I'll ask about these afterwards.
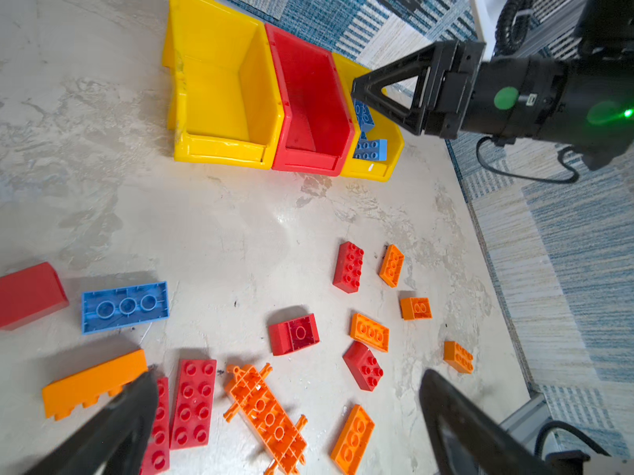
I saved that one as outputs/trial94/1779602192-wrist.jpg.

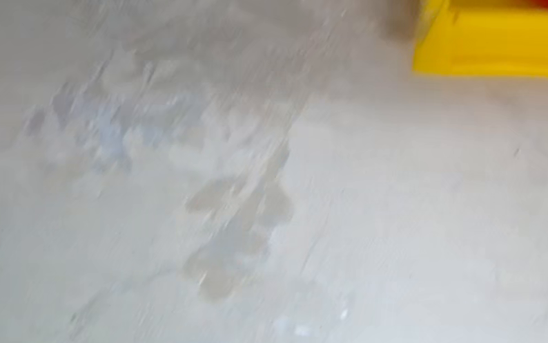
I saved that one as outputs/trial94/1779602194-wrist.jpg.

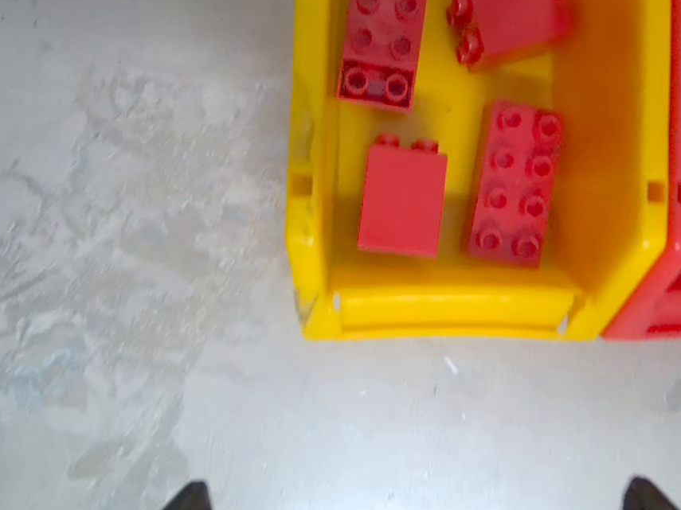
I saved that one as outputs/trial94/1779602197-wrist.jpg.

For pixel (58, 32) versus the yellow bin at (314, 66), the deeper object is pixel (58, 32).
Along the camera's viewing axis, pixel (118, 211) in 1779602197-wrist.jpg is 24.5 cm out.
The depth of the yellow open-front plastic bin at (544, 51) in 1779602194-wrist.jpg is 16.5 cm.
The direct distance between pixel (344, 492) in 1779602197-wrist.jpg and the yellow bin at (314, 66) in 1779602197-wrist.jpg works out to 17.8 cm.
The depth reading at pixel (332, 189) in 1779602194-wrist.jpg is 21.8 cm.
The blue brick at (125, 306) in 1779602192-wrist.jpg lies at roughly 21.8 cm from the camera.
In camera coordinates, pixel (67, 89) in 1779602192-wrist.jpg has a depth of 24.7 cm.
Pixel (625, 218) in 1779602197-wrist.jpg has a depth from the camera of 16.7 cm.
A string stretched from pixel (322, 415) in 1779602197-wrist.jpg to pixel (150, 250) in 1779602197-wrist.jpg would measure 10.1 cm.
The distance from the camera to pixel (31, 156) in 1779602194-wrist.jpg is 23.8 cm.
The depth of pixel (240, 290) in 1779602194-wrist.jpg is 22.6 cm.
